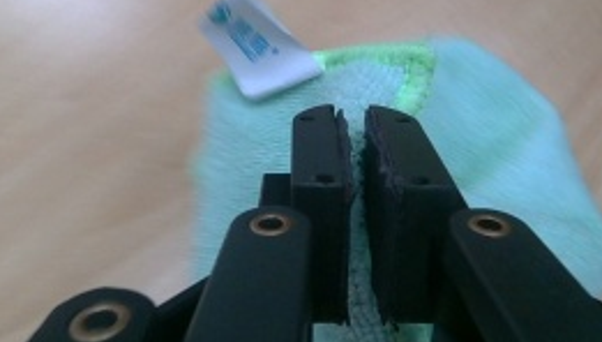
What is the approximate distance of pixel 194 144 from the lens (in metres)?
0.194

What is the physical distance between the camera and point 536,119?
0.620 feet

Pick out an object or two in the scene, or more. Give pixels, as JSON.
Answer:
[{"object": "white tag", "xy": [254, 42]}]

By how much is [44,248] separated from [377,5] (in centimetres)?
16.6

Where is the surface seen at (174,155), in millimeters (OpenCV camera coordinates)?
(-48, -6, 192)

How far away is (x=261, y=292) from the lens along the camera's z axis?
6.7 cm

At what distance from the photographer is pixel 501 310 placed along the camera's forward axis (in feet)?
0.205

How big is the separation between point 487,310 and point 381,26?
0.172 meters

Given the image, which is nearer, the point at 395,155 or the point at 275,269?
the point at 275,269

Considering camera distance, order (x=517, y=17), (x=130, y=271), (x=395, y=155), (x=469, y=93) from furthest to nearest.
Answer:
1. (x=517, y=17)
2. (x=469, y=93)
3. (x=130, y=271)
4. (x=395, y=155)

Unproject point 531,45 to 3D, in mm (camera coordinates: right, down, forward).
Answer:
(100, -54, 211)

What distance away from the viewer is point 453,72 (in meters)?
0.199

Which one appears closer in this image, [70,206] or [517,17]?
[70,206]

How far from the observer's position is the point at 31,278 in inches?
6.82

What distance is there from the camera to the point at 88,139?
19.6 centimetres

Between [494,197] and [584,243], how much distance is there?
33 millimetres

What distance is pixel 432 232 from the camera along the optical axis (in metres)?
0.089

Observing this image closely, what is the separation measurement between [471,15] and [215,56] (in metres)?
0.115
